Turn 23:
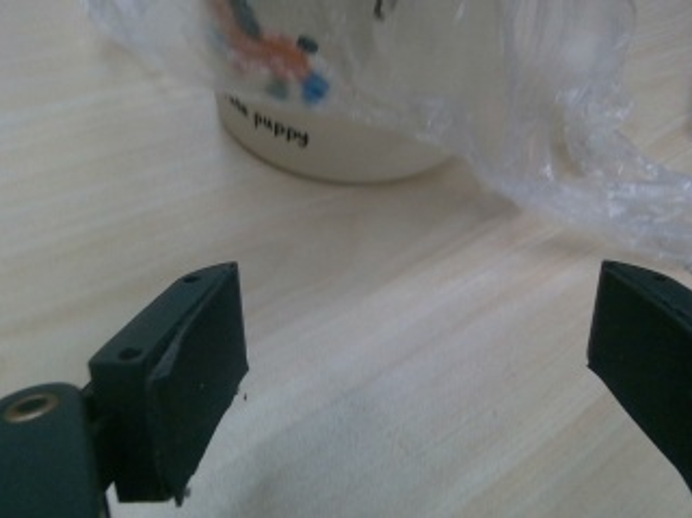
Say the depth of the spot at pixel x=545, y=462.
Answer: 14.0 centimeters
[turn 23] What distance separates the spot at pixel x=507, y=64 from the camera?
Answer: 15.2 centimeters
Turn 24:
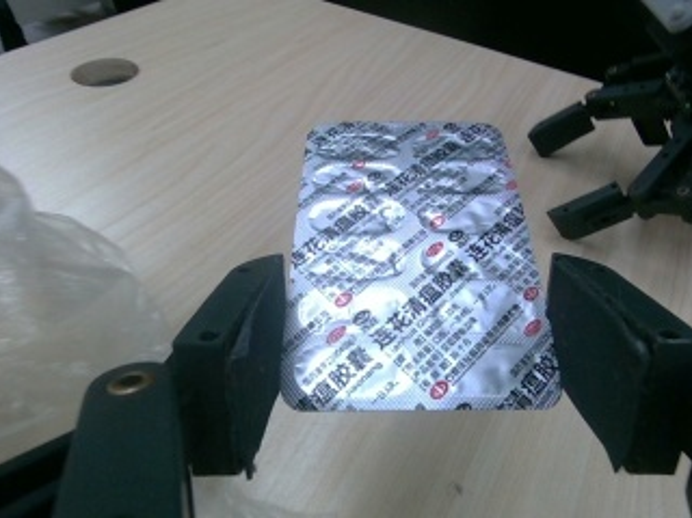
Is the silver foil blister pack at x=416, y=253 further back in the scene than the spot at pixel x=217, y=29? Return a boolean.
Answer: false
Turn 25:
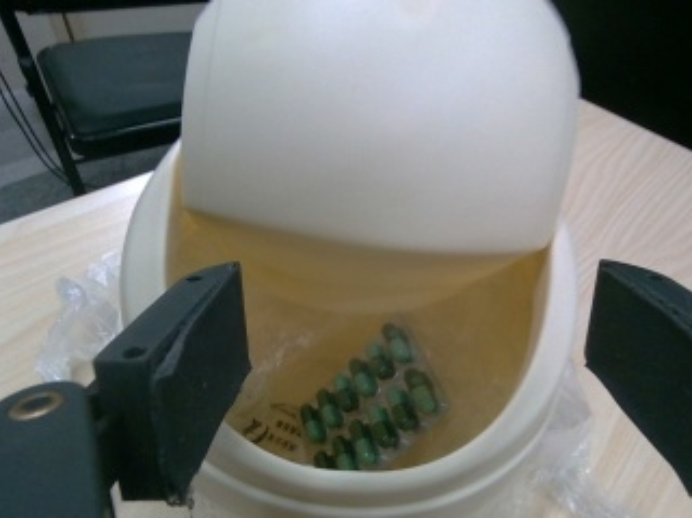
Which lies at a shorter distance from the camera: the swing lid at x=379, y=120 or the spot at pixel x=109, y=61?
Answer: the swing lid at x=379, y=120
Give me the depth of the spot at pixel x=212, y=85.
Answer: 10.1 centimeters
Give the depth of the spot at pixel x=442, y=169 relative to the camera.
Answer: 9.6 centimeters
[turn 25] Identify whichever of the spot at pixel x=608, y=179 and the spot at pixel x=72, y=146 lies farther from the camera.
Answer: the spot at pixel x=72, y=146
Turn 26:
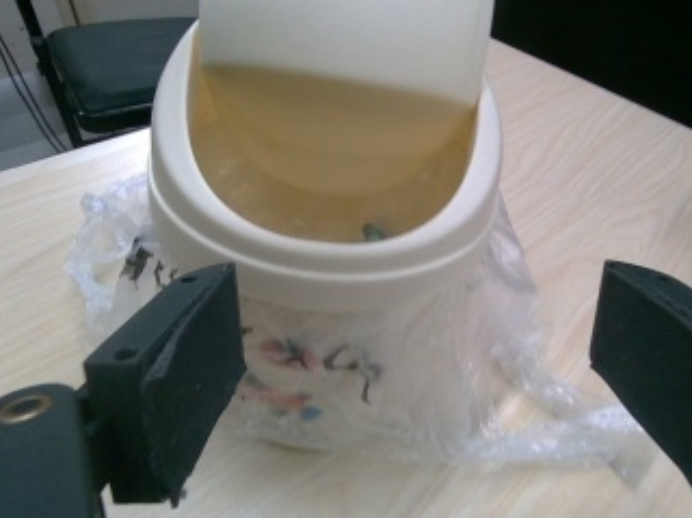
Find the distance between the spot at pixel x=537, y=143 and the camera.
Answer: 47.0 centimeters
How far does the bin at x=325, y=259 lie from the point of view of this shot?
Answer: 13.8 centimeters
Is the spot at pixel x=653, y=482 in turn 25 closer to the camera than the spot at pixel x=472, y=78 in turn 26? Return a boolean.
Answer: false
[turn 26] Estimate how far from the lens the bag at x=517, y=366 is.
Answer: 27.3 centimeters
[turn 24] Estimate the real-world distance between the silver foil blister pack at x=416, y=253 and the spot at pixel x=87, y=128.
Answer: 30.9 centimeters
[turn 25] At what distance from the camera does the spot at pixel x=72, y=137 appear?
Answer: 87.2 centimeters
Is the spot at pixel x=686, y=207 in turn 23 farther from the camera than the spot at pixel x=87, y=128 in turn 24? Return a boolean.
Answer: false
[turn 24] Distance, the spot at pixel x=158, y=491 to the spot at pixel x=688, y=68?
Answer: 28.9 centimeters
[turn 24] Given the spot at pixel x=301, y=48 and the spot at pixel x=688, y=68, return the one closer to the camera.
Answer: the spot at pixel x=688, y=68
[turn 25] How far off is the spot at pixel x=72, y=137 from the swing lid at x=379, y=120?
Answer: 94.6 centimeters
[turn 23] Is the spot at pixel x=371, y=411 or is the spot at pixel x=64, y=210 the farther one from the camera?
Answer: the spot at pixel x=64, y=210
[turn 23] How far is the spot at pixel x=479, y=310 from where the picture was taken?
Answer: 17.2 centimeters
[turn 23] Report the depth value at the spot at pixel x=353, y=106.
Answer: 16.2 centimeters
